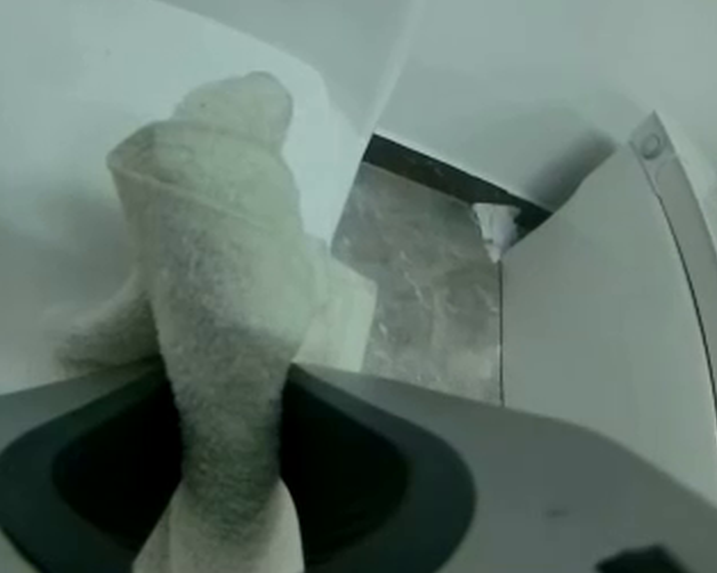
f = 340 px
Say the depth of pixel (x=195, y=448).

about 9.1 centimetres

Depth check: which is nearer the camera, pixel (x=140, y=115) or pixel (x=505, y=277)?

pixel (x=140, y=115)

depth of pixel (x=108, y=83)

about 13.2 centimetres

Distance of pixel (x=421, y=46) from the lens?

about 58.1 centimetres

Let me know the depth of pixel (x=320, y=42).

about 25.1 centimetres

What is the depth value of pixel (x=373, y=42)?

about 24.7 centimetres

